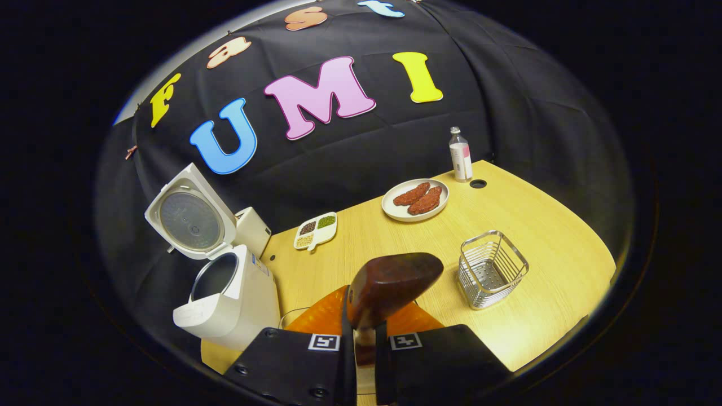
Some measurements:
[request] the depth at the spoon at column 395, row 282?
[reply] The camera is 5.6 cm from the spoon at column 395, row 282.
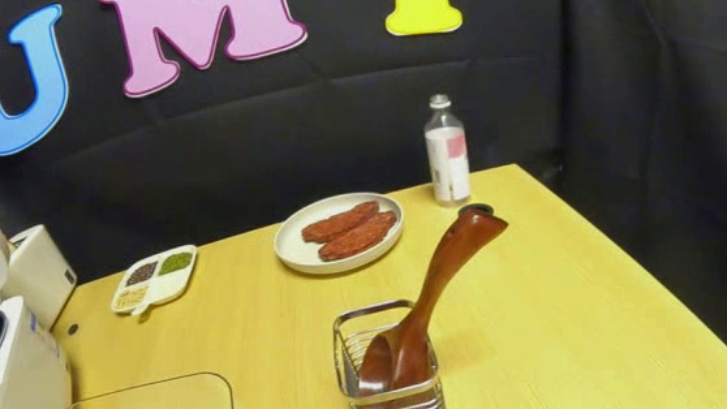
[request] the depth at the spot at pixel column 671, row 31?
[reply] The camera is 55.2 cm from the spot at pixel column 671, row 31.
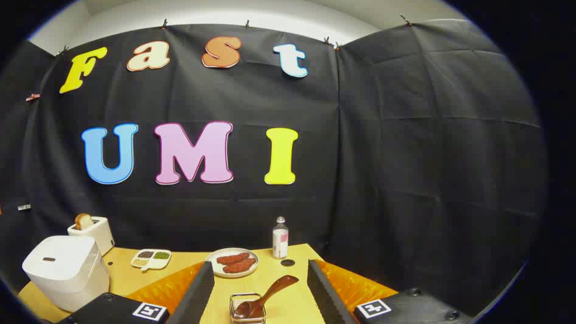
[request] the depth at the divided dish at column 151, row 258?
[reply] The camera is 51.3 cm from the divided dish at column 151, row 258.
